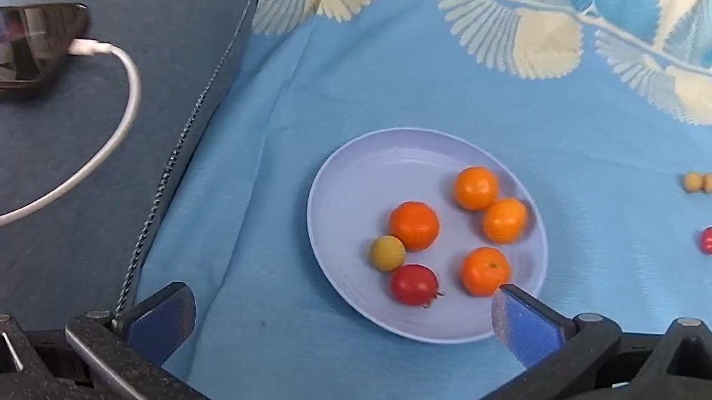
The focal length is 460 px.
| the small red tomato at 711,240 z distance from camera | 375 millimeters |
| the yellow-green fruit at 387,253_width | 27 millimeters |
